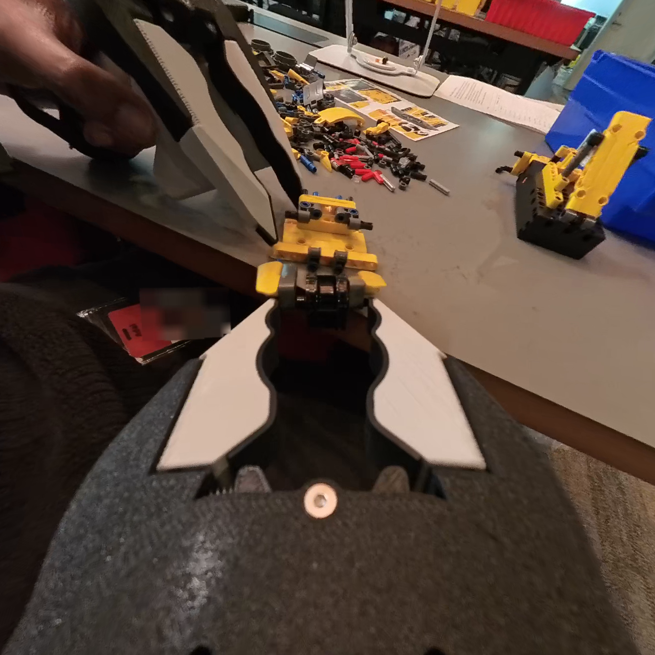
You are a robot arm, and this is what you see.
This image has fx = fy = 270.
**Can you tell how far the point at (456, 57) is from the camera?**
138.9 centimetres, roughly.

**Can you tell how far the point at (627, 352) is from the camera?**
18.3 centimetres, roughly.

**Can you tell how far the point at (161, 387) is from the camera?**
17.7 centimetres, roughly.

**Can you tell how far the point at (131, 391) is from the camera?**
15.1 centimetres, roughly.

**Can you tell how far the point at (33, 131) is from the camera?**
20.7 centimetres, roughly.

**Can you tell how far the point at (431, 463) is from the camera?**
6.3 centimetres, roughly.

